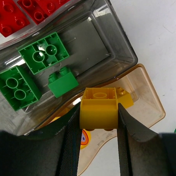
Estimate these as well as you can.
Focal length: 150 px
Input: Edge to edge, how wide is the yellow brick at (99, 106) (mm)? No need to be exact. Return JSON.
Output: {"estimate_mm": 30}
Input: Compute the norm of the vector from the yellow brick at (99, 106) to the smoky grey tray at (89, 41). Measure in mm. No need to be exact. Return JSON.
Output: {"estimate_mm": 114}
